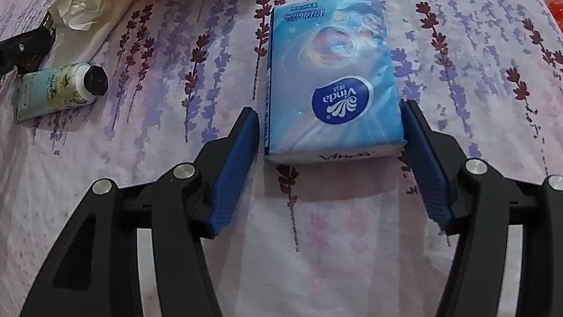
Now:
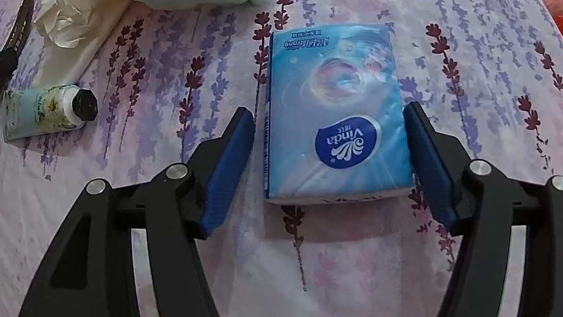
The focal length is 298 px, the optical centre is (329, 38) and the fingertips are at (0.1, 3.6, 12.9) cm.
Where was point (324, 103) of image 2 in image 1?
[320, 66]
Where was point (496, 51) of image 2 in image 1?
[484, 27]
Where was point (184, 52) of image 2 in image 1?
[190, 31]
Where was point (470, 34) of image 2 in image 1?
[459, 11]
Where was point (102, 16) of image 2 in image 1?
[113, 3]
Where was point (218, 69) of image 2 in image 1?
[221, 44]
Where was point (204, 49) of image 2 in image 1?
[209, 28]
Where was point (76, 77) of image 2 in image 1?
[87, 58]
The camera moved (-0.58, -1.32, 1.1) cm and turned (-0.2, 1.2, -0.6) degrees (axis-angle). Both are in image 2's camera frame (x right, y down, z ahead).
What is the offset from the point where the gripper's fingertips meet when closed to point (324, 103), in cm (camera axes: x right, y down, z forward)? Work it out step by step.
Match in image 1: (320, 66)
Lens distortion: small
With the camera's turn undone = (320, 66) rotated by (0.2, -1.2, 0.6) degrees = (313, 65)
Disparity in y = 65 - 103 = -38 px
Pixels from centre = 65 - 38 = 27 px
Depth = (focal length * move down - pixels from centre * move ahead) / disparity = (298 * (-1.32) - 27 * 1.1) / (-38) = (-393.36 - 29.7) / (-38) = -423.06 / (-38) = 11.1 cm
Right of the camera = (x - centre x) * depth / focal length = (324 - 329) * 11.1 / 298 = -0.2 cm
Down from the camera = (y - centre y) * depth / focal length = (103 - 38) * 11.1 / 298 = 2.4 cm
From the fingertips = (right, down, depth) - fingertips = (-0.2, 2.4, 11.1) - (0.1, 3.6, 12.9) = (-0.3, -1.2, -1.8) cm
Would the fingertips close on that exact spot? maybe
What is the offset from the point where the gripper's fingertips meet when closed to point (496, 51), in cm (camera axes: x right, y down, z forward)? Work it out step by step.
Match in image 1: (484, 27)
Lens distortion: too large to triangulate
Estimated depth: about 14.2 cm
Right of the camera: about 9.0 cm
Down from the camera: about 0.7 cm
From the fingertips = (right, down, depth) - fingertips = (9.0, 0.7, 14.2) - (0.1, 3.6, 12.9) = (8.9, -2.9, 1.3) cm
Would the fingertips close on that exact spot? no
